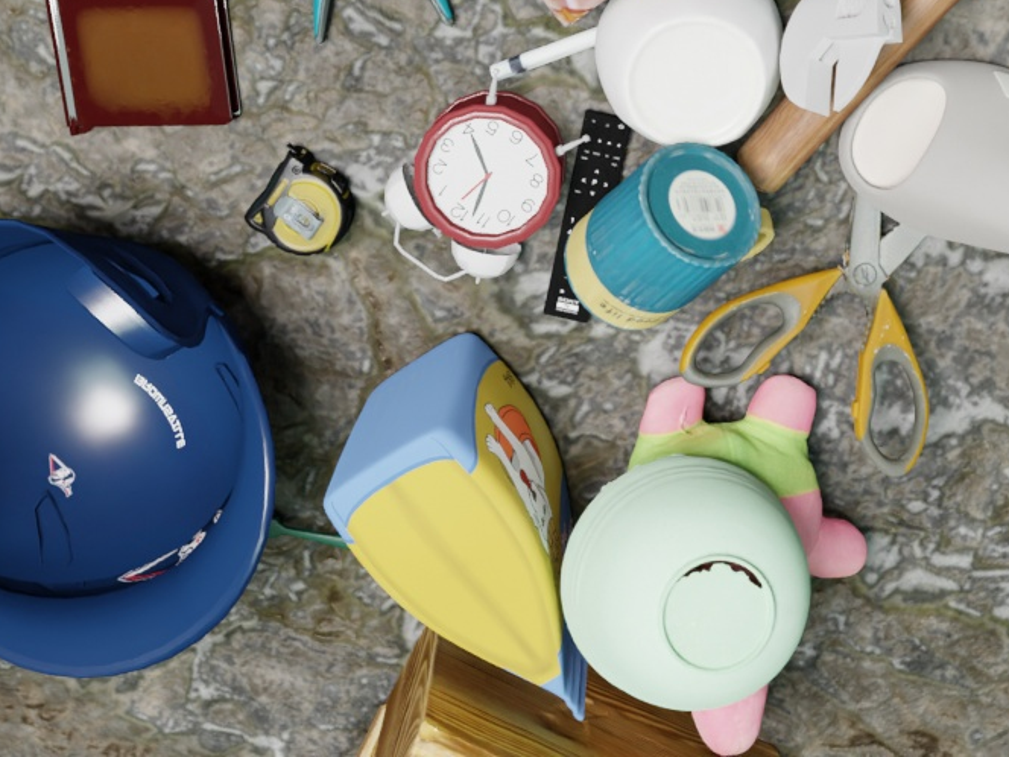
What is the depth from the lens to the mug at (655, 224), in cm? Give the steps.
Edge pixels: (576, 296), (745, 172)
True size across the view ≈ 12.5 cm
Size in pixels = √((745 - 576)² + (296 - 172)²) = 210 px
Focal length ≈ 1390 px
Distance = focal length · true size / size in pixels = 1390 · 12.5 / 210 = 82.7 cm
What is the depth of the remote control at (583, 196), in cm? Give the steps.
Edge pixels: (611, 113), (562, 318)
True size across the view ≈ 13.5 cm
Size in pixels = √((611 - 562)² + (318 - 113)²) = 211 px
Distance = focal length · true size / size in pixels = 1390 · 13.5 / 211 = 88.9 cm
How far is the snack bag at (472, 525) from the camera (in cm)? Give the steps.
Edge pixels: (357, 417), (584, 712)
True size across the view ≈ 23.5 cm
Size in pixels = √((584 - 357)² + (712 - 417)²) = 372 px
Distance = focal length · true size / size in pixels = 1390 · 23.5 / 372 = 87.8 cm
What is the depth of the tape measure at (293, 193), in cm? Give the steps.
Edge pixels: (333, 166), (278, 248)
True size across the view ≈ 6.3 cm
Size in pixels = √((333 - 278)² + (248 - 166)²) = 99 px
Distance = focal length · true size / size in pixels = 1390 · 6.3 / 99 = 88.5 cm
